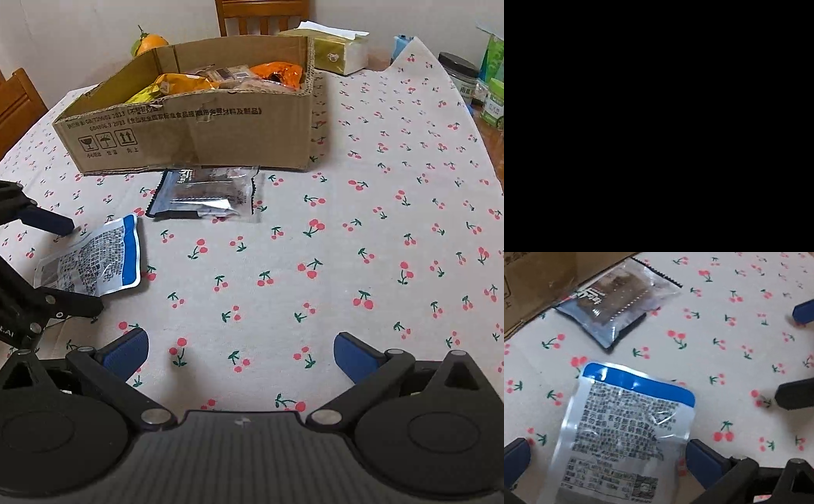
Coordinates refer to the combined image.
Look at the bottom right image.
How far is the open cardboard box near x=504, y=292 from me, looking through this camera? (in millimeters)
142 mm
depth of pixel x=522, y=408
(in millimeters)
152 mm
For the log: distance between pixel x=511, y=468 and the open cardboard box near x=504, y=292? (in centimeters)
11 cm
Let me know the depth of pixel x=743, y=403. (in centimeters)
18 cm
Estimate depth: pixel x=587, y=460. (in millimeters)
144 mm
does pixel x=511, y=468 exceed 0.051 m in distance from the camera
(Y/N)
Y
